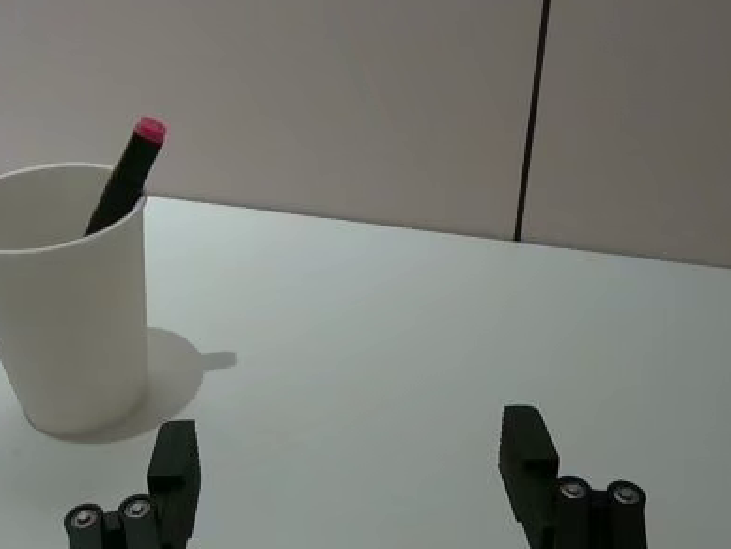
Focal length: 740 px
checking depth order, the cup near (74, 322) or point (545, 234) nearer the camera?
The cup near (74, 322)
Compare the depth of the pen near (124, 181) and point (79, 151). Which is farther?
Point (79, 151)
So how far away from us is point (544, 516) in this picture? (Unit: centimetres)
~14.4 cm
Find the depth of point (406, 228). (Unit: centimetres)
~52.1 cm
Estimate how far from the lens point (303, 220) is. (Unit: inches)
~20.9 in
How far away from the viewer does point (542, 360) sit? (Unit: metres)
~0.407 m
